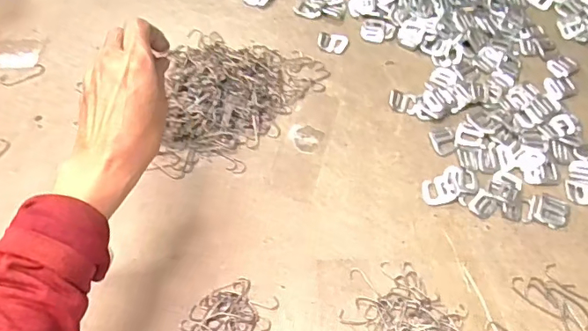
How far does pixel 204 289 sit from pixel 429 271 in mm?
195

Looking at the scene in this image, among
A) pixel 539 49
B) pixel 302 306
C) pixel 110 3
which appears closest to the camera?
pixel 302 306

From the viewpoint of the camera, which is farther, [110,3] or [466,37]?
[110,3]

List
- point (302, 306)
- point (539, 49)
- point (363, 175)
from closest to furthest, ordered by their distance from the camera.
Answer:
point (302, 306)
point (363, 175)
point (539, 49)

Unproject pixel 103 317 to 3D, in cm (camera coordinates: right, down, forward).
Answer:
(-15.9, 12.7, 41.1)

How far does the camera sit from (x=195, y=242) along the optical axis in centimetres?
45.3

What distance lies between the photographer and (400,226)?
0.453m

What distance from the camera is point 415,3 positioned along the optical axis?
23.17 inches

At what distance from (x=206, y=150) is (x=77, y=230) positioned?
0.692 ft

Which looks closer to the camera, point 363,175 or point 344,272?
point 344,272

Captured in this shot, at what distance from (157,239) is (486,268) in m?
0.295

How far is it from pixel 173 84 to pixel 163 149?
7.6 cm

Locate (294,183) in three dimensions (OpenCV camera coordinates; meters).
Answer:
(0.000, 0.018, 0.480)

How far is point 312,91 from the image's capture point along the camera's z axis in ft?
1.768

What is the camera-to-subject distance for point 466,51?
56.2cm

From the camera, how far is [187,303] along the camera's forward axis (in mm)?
418

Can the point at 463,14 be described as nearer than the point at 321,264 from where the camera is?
No

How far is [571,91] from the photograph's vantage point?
53.2 centimetres

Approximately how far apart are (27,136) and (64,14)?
0.190m

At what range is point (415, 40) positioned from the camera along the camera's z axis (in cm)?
57.4

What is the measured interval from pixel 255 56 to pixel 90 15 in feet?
0.747

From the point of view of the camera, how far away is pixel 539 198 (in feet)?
1.508

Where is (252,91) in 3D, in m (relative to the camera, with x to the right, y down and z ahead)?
(-0.045, -0.080, 0.529)
